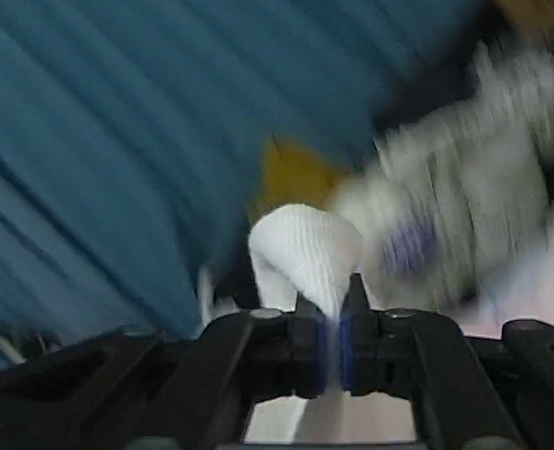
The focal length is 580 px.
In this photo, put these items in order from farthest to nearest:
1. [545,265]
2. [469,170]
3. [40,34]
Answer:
[40,34]
[469,170]
[545,265]

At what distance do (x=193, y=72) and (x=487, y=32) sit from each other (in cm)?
81.0

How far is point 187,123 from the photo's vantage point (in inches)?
58.59

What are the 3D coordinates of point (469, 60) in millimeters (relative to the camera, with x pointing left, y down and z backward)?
(-510, -433, -1425)

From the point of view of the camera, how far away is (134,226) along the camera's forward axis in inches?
59.55

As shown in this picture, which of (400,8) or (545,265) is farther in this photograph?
(400,8)

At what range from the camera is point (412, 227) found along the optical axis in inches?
38.37

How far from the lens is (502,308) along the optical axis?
0.49 metres

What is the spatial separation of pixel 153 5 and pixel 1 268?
84.4 centimetres

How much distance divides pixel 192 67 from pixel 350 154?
0.49 metres

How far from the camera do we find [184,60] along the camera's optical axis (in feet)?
4.80

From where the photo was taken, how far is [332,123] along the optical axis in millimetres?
1527

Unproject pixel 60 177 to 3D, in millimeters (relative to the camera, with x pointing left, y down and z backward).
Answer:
(584, -116, -1472)

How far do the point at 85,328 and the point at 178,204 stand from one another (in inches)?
17.53

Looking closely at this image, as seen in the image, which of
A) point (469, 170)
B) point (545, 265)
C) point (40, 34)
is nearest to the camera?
point (545, 265)

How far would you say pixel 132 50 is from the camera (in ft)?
4.74

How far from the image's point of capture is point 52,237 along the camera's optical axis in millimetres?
1490

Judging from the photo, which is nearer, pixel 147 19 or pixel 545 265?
pixel 545 265

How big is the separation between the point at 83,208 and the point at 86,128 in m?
0.21

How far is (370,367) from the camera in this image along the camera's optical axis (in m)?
0.10

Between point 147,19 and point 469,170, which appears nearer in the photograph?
point 469,170

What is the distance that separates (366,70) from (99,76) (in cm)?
72.0

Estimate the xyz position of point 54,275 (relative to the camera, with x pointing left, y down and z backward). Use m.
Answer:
(0.619, 0.152, -1.520)
